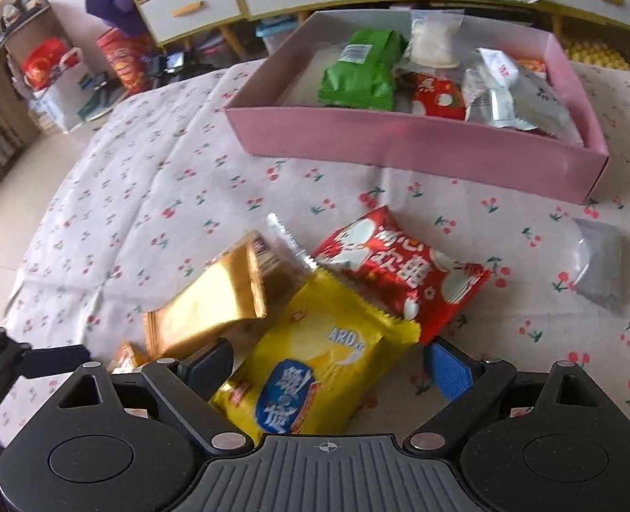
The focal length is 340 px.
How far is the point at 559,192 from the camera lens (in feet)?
0.569

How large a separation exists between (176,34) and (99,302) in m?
1.183

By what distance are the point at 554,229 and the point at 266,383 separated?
18.5 centimetres

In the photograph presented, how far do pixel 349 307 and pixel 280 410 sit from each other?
0.054 metres

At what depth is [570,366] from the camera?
0.073 meters

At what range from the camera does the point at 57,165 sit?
1.241 meters

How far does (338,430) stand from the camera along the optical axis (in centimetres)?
13.1

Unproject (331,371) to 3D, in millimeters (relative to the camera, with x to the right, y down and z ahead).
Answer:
(6, 47, 133)

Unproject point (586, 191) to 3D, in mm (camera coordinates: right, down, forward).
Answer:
(172, -42, 162)

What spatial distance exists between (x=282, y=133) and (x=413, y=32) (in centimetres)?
15.4

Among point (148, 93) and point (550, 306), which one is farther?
point (148, 93)

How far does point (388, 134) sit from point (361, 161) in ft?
0.108

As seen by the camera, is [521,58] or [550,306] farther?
[521,58]

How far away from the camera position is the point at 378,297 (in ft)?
0.516

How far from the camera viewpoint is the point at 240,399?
13.8 centimetres

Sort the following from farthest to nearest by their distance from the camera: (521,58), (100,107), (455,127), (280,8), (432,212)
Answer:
1. (100,107)
2. (280,8)
3. (521,58)
4. (432,212)
5. (455,127)

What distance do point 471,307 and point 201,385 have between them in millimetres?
132

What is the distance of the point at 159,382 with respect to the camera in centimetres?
7.8

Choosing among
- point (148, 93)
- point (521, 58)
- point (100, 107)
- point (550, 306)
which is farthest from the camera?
point (100, 107)

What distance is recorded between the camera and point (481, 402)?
66 mm

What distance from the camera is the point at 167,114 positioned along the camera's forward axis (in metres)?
0.349

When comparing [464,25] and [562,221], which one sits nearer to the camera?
[562,221]

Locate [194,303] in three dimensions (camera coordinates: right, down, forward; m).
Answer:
(-0.061, 0.024, 0.163)
